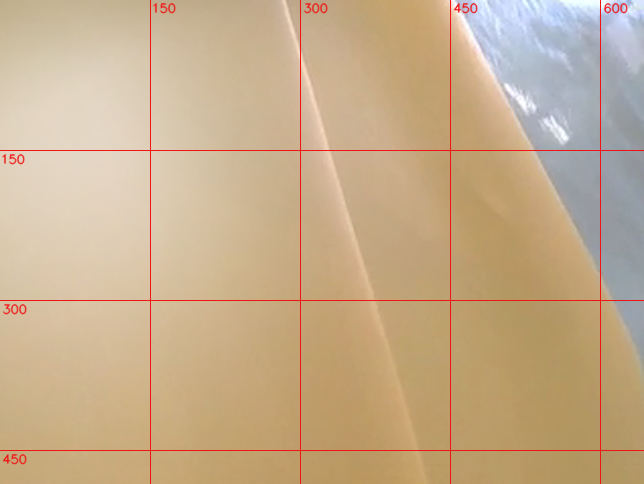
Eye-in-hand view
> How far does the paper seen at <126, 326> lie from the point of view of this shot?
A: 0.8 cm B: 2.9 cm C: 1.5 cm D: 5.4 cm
D
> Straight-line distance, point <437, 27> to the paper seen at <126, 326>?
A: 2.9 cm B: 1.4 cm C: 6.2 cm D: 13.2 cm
C
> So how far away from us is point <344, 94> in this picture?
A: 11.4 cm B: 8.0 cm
B
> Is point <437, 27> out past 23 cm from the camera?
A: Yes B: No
B
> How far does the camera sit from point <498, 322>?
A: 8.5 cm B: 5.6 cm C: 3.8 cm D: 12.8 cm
A
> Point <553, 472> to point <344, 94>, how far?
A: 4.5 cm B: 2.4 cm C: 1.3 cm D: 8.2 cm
A
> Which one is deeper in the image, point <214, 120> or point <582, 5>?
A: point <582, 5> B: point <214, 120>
A
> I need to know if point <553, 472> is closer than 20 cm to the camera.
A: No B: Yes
B
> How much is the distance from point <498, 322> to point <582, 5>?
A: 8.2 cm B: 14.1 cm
A
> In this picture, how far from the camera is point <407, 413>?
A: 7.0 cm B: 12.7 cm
A
